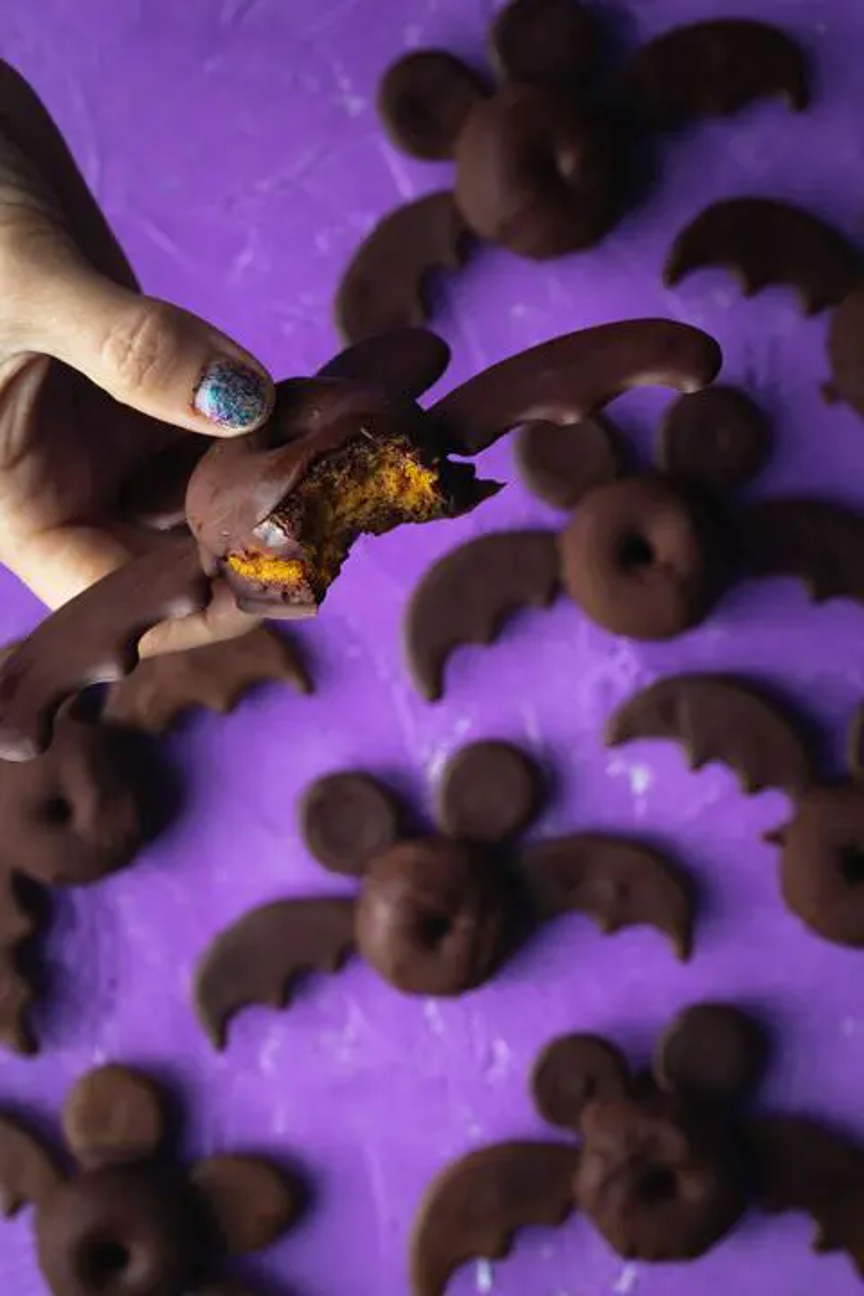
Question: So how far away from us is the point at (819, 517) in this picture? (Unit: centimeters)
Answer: 57.6

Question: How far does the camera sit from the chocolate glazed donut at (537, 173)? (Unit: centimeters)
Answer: 56.5

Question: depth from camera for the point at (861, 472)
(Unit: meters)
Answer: 0.579

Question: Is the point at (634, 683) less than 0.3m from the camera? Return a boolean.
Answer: False

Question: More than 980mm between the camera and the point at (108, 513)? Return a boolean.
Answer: False

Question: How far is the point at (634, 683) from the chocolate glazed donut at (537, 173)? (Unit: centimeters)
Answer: 14.6

